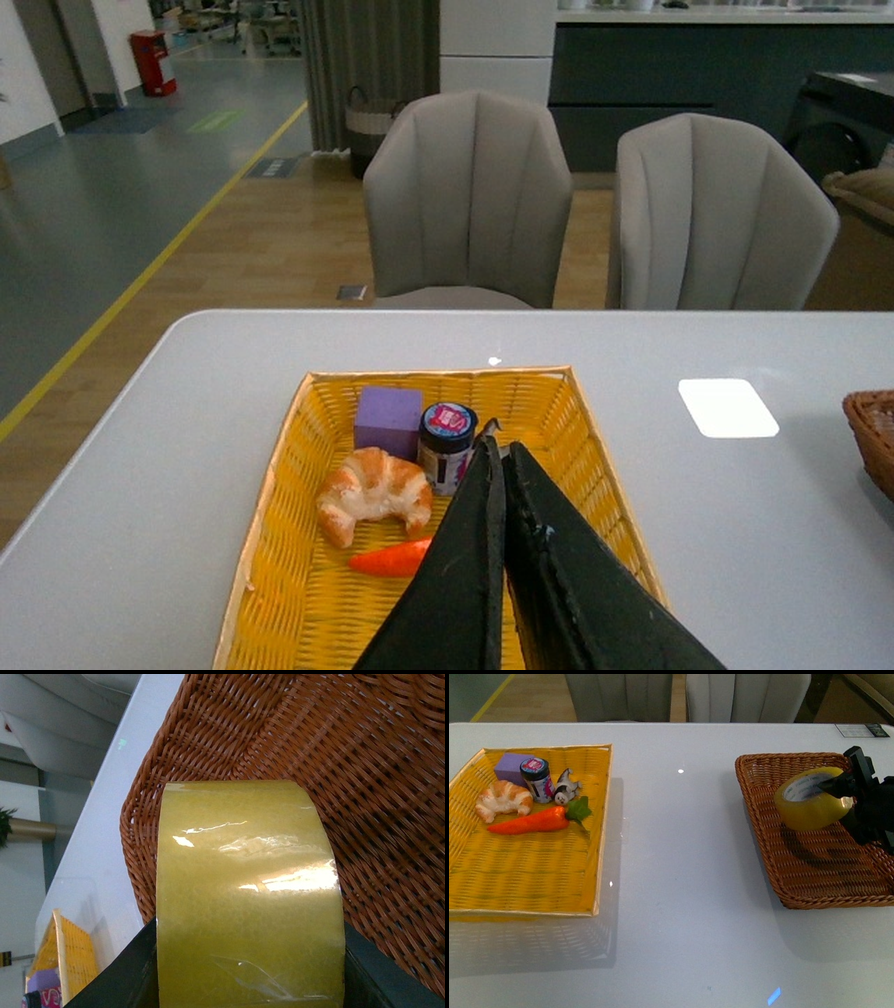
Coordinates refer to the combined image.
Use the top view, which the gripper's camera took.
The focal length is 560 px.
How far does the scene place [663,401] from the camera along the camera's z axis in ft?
2.11

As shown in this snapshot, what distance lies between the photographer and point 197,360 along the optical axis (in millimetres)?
718

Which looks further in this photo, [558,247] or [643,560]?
[558,247]

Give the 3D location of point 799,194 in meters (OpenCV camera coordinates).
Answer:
(0.671, -0.279, 1.047)

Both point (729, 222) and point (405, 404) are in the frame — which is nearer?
point (405, 404)

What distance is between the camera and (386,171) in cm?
110.9

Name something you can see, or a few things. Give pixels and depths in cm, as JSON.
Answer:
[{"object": "yellow tray", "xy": [279, 572], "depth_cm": 40.8}]

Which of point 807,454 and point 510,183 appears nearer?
point 807,454

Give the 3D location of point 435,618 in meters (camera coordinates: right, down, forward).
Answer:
(-0.001, 0.030, 0.061)

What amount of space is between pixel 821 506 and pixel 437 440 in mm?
367

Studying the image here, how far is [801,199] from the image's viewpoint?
41.21 inches

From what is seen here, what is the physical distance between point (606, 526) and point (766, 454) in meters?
0.24

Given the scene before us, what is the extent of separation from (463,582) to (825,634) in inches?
19.35

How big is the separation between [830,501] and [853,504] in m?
0.02

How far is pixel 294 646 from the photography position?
0.39m

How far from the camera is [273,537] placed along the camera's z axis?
1.372ft

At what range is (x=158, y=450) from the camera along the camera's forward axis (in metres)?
0.58

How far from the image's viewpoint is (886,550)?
1.564 ft
